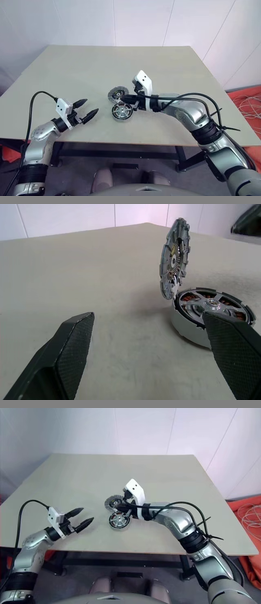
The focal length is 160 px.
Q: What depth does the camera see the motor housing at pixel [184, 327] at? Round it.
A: 15 cm.
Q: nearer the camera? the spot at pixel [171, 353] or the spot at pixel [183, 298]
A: The spot at pixel [171, 353].
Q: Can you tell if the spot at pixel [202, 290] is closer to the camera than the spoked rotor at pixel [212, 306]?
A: No.
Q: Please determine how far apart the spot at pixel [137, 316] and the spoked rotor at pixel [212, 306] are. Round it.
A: 8 cm.
